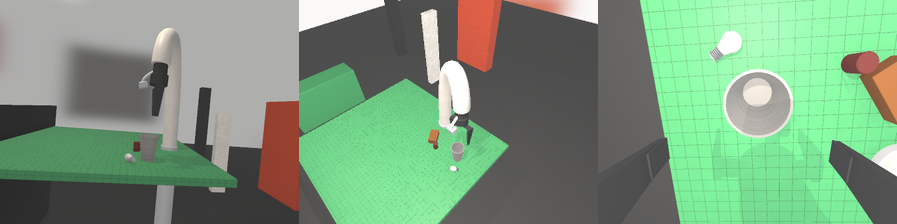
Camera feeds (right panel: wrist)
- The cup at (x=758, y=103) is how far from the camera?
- Around 28.0 cm.
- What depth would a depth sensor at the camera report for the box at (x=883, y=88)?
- Around 23.7 cm.
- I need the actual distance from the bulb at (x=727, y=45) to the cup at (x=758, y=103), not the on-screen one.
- About 10.0 cm apart.
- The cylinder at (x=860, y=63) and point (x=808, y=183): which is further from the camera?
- Probably point (x=808, y=183).
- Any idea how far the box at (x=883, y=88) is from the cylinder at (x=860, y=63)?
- Just about 5.6 cm.
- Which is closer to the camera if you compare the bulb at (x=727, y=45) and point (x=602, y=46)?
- I'd say the bulb at (x=727, y=45).
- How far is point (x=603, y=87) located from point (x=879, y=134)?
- Roughly 130.8 cm.
